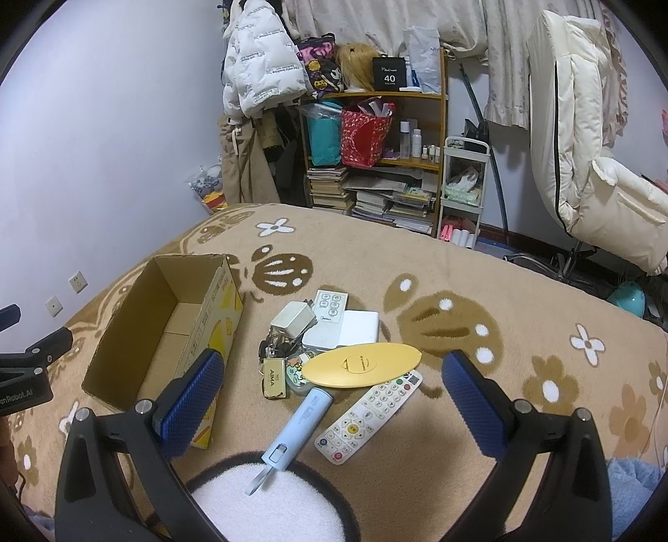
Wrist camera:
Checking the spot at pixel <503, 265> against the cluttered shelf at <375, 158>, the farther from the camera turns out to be the cluttered shelf at <375, 158>.
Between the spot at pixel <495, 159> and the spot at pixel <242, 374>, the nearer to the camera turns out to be the spot at pixel <242, 374>.
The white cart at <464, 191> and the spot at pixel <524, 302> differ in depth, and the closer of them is the spot at pixel <524, 302>.
